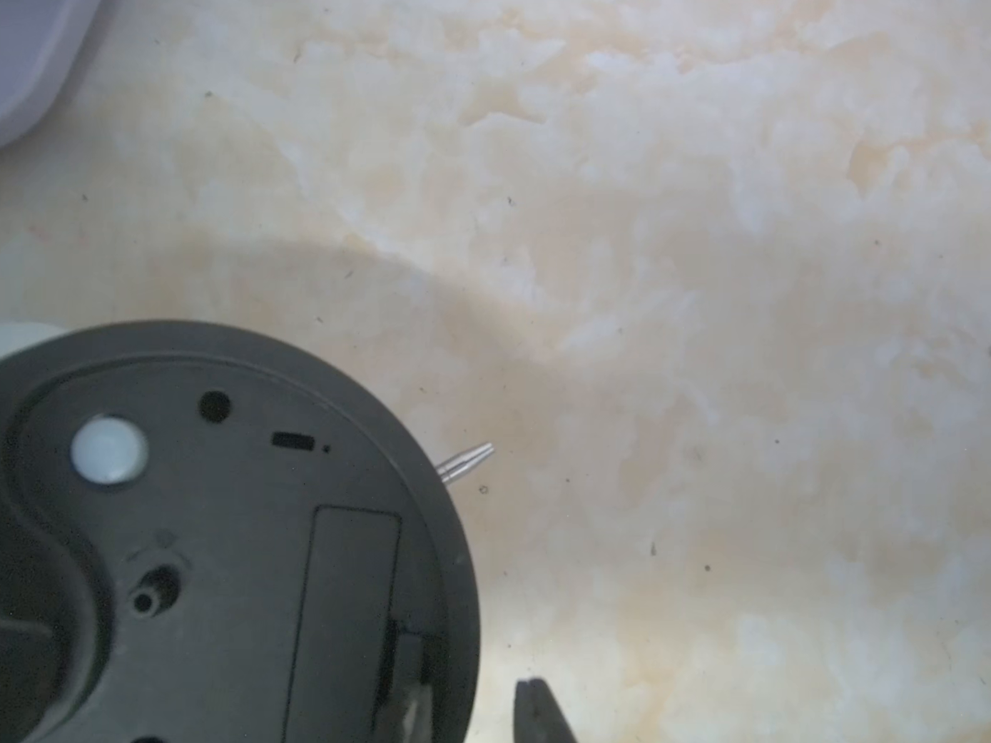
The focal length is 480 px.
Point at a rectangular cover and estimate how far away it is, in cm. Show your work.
Pixel: (342, 661)
Edges: (294, 658), (383, 670)
Apparent span = sqrt((383 - 294)**2 + (670 - 658)**2) = 90 px
Real span ~ 1.6 cm
Distance from the camera = focal length * real span / apparent span = 480 * 1.6 / 90 = 8.5 cm
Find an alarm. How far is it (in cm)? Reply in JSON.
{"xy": [212, 586], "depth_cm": 8.8}
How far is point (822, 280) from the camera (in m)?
0.172
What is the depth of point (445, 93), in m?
0.155
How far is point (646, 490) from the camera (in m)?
0.159
